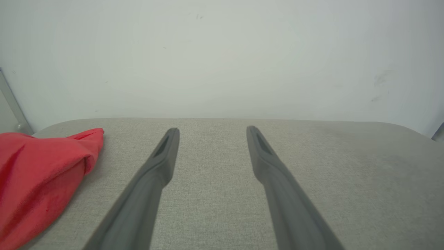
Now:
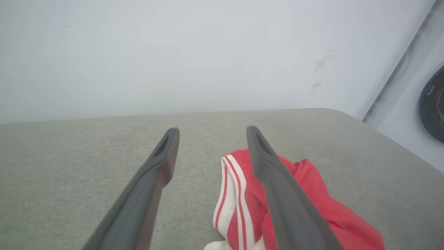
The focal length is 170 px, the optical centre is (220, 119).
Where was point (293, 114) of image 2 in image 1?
[353, 126]
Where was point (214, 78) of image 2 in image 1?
[272, 90]
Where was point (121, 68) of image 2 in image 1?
[198, 81]
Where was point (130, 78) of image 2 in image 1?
[204, 89]
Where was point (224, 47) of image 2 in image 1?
[284, 63]
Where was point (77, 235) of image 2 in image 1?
[197, 193]
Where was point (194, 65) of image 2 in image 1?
[256, 78]
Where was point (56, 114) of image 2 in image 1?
[146, 115]
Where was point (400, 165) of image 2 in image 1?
out of view
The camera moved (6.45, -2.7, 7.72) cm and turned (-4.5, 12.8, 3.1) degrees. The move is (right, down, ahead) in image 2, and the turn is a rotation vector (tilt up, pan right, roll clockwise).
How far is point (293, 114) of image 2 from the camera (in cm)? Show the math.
Match in image 1: (353, 126)
Lens distortion: small
With the camera's turn undone = (353, 126) rotated by (4.5, -12.8, -3.1) degrees = (300, 107)
Shift in x = 300 − 293 = 7 px, too small to triangulate
Depth by eye ≈ 48.7 cm
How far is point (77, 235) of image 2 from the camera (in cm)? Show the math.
Match in image 1: (197, 193)
Lens distortion: too large to triangulate
Depth by eye ≈ 16.5 cm
